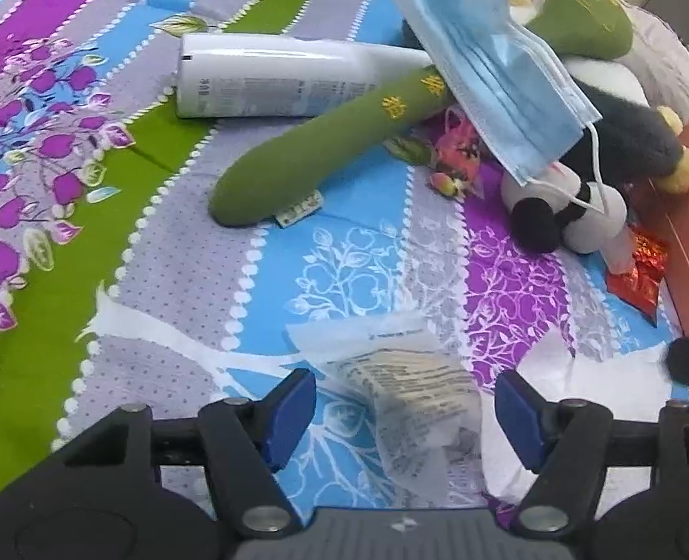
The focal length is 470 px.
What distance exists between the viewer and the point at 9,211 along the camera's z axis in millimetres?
183

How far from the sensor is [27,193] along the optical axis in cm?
19.2

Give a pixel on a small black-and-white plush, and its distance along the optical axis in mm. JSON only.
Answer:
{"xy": [570, 208], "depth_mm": 309}

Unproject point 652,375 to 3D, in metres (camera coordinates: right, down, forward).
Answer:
(0.203, 0.066, 0.260)

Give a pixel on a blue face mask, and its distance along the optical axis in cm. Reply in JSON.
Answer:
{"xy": [488, 63], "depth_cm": 30.0}

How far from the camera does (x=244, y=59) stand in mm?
277

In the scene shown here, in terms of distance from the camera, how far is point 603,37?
34.7 centimetres

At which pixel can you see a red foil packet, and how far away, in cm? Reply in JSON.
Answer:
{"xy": [639, 270], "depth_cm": 34.7}

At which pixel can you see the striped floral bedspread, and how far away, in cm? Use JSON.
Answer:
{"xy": [31, 265], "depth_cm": 18.0}

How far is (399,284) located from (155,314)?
13.1 centimetres

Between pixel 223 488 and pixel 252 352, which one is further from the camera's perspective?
pixel 252 352

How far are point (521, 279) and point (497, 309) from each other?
36mm

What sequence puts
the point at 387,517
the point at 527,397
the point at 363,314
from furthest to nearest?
the point at 363,314, the point at 527,397, the point at 387,517

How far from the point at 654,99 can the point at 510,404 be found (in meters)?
0.715

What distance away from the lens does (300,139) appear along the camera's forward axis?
0.256m

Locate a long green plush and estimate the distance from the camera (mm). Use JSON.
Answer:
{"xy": [319, 152], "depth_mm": 259}

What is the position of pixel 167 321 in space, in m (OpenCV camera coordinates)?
(-0.078, 0.018, 0.195)

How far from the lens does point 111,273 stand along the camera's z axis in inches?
7.79

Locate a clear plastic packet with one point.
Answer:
[407,378]

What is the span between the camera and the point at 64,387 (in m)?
0.161

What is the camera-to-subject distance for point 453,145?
0.309 meters

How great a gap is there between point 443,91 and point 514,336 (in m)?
0.166

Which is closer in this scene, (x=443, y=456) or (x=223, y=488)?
(x=223, y=488)
